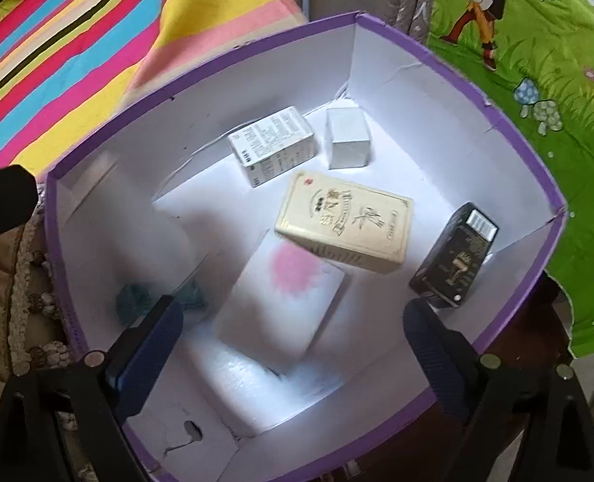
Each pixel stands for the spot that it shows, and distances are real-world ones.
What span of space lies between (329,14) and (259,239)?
0.775 m

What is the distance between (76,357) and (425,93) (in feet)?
1.001

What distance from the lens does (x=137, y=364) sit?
0.244 feet

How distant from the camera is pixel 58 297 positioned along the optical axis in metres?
0.125

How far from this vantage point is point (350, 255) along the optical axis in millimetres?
211

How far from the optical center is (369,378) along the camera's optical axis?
198mm

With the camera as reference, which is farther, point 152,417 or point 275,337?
point 275,337

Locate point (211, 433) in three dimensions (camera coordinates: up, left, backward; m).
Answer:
(-0.146, 0.062, -0.181)

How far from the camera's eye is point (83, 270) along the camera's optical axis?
15.8cm

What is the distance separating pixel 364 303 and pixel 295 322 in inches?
2.69

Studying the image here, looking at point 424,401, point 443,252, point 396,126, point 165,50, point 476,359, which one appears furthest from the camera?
point 396,126

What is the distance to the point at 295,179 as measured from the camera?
0.698 feet

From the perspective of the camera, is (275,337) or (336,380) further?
(336,380)

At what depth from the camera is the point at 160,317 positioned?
0.305 feet

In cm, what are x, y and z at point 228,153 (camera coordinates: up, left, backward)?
(8.4, 6.7, -27.4)

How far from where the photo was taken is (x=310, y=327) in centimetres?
19.8

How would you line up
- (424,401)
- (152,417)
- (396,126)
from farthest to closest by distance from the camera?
(396,126) → (152,417) → (424,401)

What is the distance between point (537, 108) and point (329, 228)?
1.269ft

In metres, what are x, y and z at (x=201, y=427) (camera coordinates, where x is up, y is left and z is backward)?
(-0.139, 0.069, -0.179)

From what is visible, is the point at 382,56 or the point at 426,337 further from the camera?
the point at 382,56

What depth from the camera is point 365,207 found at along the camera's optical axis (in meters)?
0.205

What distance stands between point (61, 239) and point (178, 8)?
18.4 cm

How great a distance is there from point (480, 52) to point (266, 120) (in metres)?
0.380
